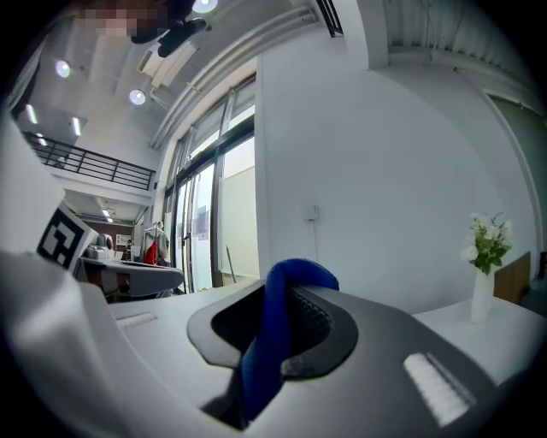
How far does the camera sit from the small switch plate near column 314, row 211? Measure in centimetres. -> around 67.6 centimetres
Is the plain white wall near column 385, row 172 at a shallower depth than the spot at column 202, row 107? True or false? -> true
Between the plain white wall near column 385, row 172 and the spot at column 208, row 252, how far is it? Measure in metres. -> around 1.888 metres
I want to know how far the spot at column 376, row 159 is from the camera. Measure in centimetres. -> around 53.3 centimetres
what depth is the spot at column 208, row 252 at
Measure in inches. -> around 61.4 inches
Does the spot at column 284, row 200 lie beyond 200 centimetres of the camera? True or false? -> false
